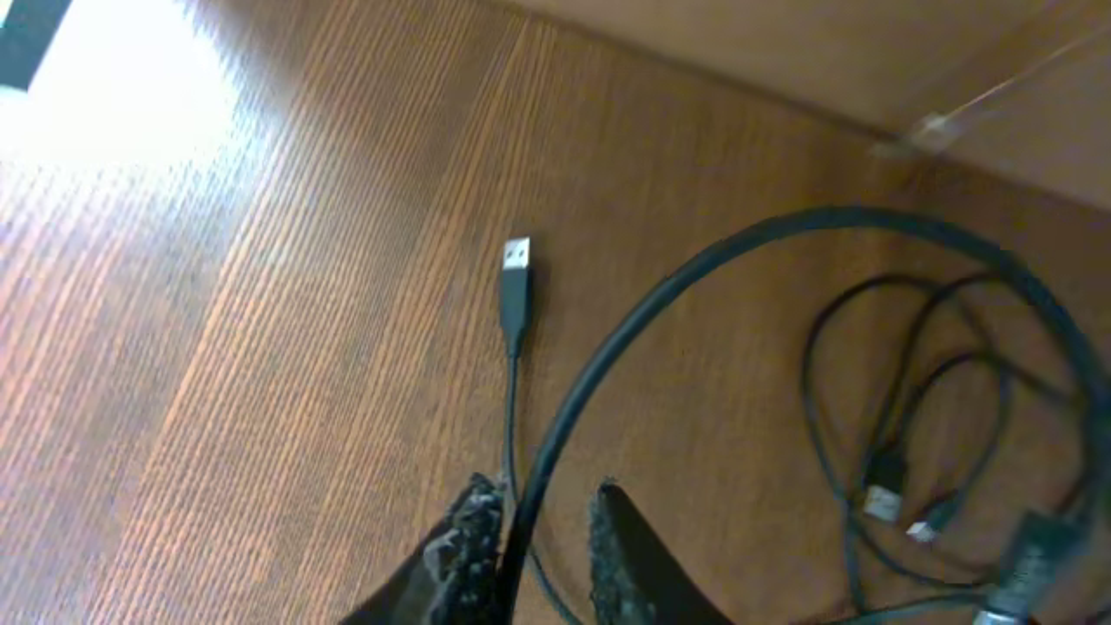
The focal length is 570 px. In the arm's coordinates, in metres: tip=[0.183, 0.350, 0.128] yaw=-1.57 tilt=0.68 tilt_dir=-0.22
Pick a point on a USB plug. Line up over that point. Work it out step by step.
USB plug: at (518, 263)
Going straight down, the gripper lands at: (494, 464)
Error right in the picture ≈ 0.007 m
Error up in the picture ≈ 0.083 m
Picture right, in the arm's axes = (cos(yaw), sin(yaw)) = (cos(-1.57), sin(-1.57)) = (0.001, -1.000)
Picture up, in the arm's axes = (-sin(yaw), cos(yaw)) = (1.000, 0.001)
Move = error right × picture right + error up × picture up = 0.007 × (0.001, -1.000) + 0.083 × (1.000, 0.001) = (0.083, -0.007) m
Goal = tip + move = (0.183, 0.350) + (0.083, -0.007) = (0.266, 0.343) m
Length of the move = √(0.083² + (-0.007)²) = 0.083 m
Lined up already (within 0.02 m)? 0.083 ≥ 0.02, so no
